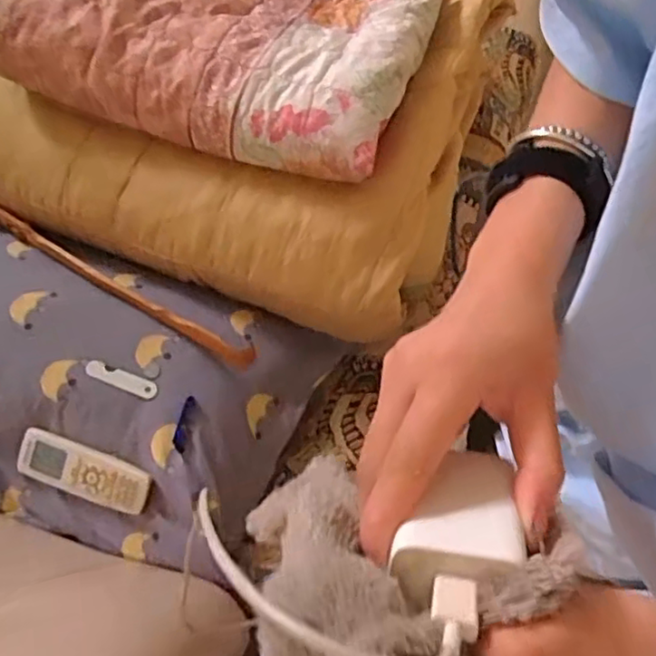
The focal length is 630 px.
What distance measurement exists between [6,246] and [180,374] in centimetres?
32.4

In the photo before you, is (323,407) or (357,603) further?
(323,407)

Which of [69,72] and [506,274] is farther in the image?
[69,72]

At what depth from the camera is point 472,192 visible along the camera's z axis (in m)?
1.022

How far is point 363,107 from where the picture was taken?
744 mm

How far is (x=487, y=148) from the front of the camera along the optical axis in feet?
3.490

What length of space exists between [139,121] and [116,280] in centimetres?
21.0

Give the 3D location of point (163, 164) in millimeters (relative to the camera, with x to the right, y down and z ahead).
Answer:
(-208, -214, 820)

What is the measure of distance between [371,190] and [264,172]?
13.9 centimetres

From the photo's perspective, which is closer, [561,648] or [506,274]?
[561,648]

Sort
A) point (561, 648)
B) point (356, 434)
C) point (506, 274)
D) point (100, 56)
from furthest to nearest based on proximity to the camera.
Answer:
1. point (356, 434)
2. point (100, 56)
3. point (506, 274)
4. point (561, 648)

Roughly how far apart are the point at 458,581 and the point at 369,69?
0.675 metres

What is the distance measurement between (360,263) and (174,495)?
34.0cm

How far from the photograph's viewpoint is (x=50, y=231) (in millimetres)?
886

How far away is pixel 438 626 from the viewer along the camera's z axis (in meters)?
0.202

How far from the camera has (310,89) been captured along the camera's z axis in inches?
29.42

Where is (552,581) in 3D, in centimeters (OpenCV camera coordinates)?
(7.0, 7.7, 20.3)

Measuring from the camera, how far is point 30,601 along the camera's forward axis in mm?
553

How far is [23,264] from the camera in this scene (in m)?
0.888

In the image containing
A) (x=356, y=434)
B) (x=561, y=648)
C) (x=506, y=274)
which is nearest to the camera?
(x=561, y=648)

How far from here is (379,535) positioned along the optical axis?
0.740ft

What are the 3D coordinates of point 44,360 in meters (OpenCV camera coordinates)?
(-0.334, 0.031, 0.813)

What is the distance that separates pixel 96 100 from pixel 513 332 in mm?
702
